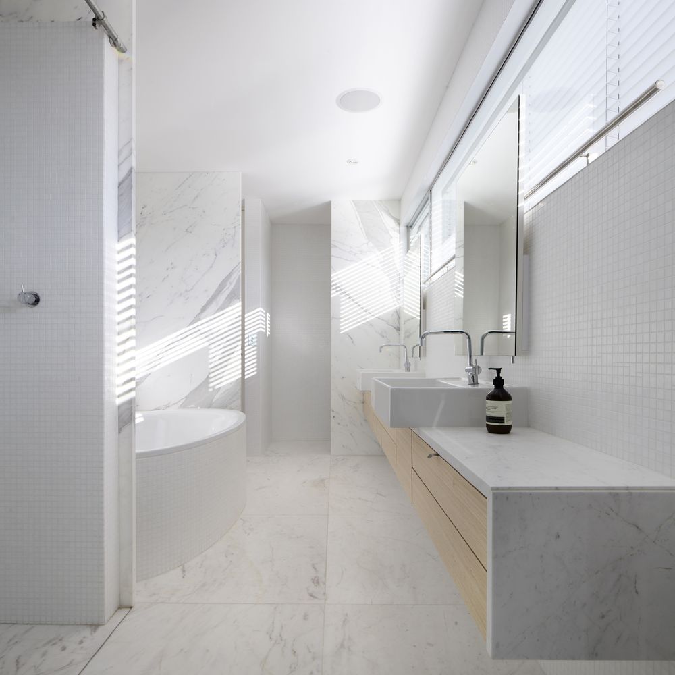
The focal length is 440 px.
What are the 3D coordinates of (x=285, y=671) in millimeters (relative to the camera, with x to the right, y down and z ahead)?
(-165, 1051, 1396)

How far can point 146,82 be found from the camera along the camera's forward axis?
236 centimetres

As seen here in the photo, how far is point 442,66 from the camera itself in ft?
7.11

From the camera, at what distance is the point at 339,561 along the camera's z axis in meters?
2.09

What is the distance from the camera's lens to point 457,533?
1.07m

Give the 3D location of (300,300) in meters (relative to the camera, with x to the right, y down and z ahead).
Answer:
(-0.40, -0.40, 4.77)

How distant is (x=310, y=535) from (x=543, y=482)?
1.77 metres

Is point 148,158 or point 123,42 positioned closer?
point 123,42

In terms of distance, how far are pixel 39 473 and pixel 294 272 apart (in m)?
3.43

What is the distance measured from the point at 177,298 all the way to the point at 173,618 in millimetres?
2429

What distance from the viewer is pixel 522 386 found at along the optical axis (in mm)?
1617

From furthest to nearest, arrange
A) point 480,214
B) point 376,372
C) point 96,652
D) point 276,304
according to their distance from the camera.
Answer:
1. point 276,304
2. point 376,372
3. point 480,214
4. point 96,652

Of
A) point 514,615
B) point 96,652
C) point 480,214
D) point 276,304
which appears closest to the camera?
point 514,615

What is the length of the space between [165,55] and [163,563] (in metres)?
2.39

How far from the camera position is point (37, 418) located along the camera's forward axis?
165 cm

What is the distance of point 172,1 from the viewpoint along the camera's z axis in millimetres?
1797

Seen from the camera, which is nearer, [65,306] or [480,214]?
[65,306]

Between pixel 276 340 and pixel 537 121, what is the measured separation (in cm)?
352

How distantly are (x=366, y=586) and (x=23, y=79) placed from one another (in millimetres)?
2410

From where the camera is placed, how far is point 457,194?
7.68ft

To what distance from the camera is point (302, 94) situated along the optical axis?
243 cm

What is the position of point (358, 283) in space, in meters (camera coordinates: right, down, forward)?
(0.19, -0.50, 4.12)

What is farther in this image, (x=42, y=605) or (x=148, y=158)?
(x=148, y=158)
